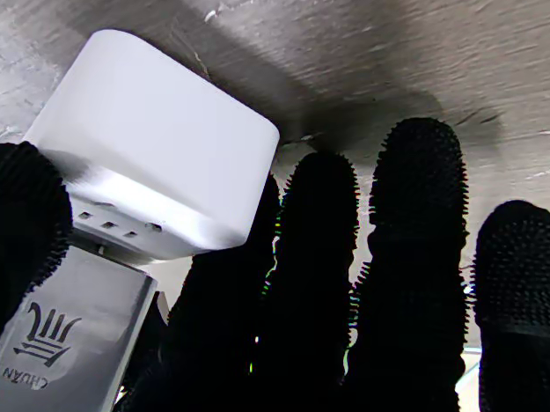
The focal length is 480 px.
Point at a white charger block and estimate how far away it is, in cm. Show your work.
Position in the image: (158, 147)
Edges: (51, 96), (251, 224)
Apparent size = sqrt((251 - 51)^2 + (224 - 96)^2) = 237 px
Actual size ≈ 4.3 cm
Distance from the camera = focal length * actual size / apparent size = 480 * 4.3 / 237 = 8.7 cm
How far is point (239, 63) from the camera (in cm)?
9.6
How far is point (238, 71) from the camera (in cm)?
9.8
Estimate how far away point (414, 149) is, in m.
0.091
